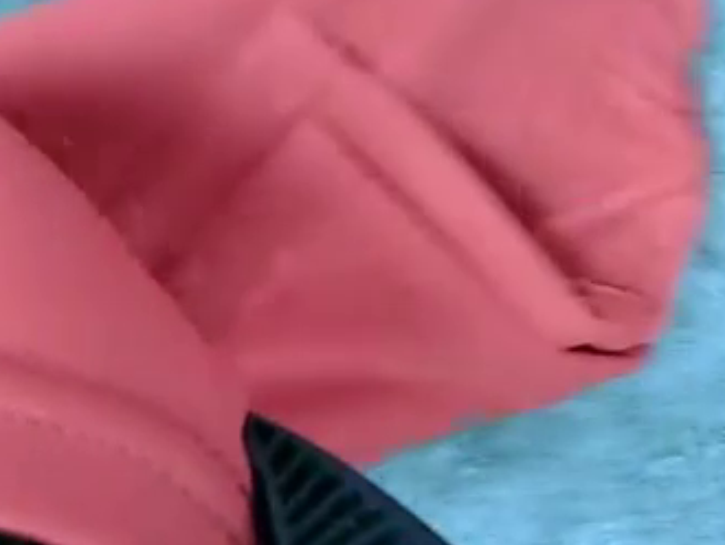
Seen from the camera, the surface at (664,403) lies at a depth of 10 inches.
Seen from the camera, the surface at (405,146) lies at a depth of 8 inches.
Seen from the camera, the surface at (293,236) lies at a depth of 8 inches.
Seen from the camera, the surface at (578,176) lies at a depth of 9 inches.
Seen from the camera, the surface at (550,368) lies at a depth of 9 inches.
Seen from the camera, the surface at (453,403) lies at a depth of 9 inches.
